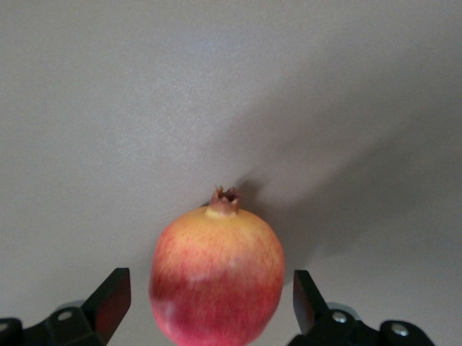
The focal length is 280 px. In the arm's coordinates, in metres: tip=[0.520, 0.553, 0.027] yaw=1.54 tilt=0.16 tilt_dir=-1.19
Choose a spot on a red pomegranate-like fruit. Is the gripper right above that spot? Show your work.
Red pomegranate-like fruit: pixel (216, 281)
Going straight down, the gripper lands at: (214, 275)
Error right in the image ≈ 0.008 m
Error up in the image ≈ 0.018 m (measured parallel to the ground, though from here the point appears below the landing spot)
Image right, in the arm's axes = (cos(yaw), sin(yaw)) = (cos(1.54), sin(1.54)) = (0.031, 1.000)
Image up, in the arm's axes = (-sin(yaw), cos(yaw)) = (-1.000, 0.031)
Move = error right × image right + error up × image up = 0.008 × (0.031, 1.000) + 0.018 × (-1.000, 0.031) = (-0.018, 0.009) m
Goal = tip + move = (0.520, 0.553) + (-0.018, 0.009) = (0.502, 0.562) m
Distance to move = √((-0.018)² + 0.009²) = 0.02012 m
Lined up (within 0.02 m)? 0.02012 ≥ 0.02, so no
